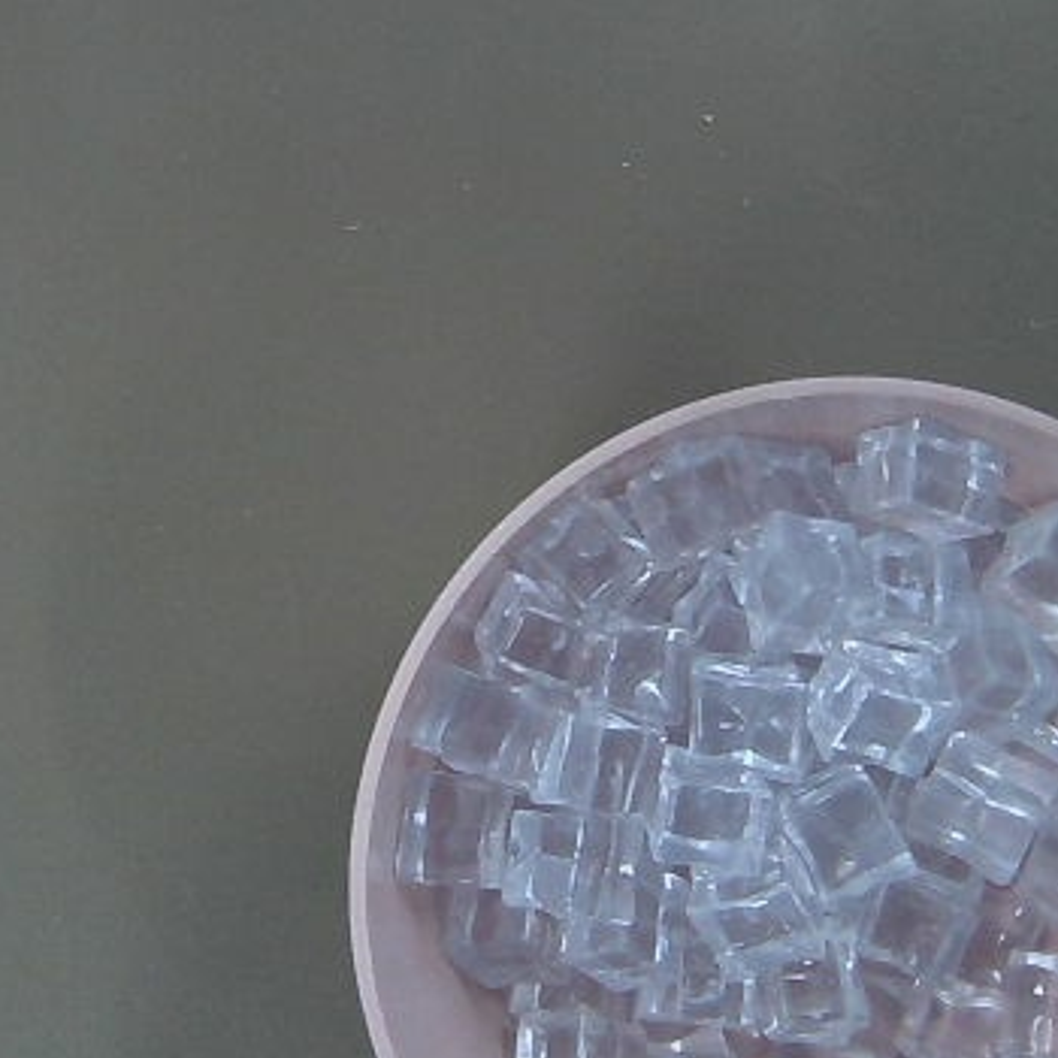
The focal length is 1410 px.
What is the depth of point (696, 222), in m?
0.374
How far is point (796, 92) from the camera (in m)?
0.375
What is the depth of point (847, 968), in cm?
31.8
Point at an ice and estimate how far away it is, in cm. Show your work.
Pixel: (926, 482)
Edges: (858, 464), (1003, 493)
Apparent size = sqrt((1003 - 858)^2 + (493 - 464)^2) = 148 px
True size ≈ 3.0 cm
Distance from the camera = focal length * true size / apparent size = 1410 * 3.0 / 148 = 28.6 cm
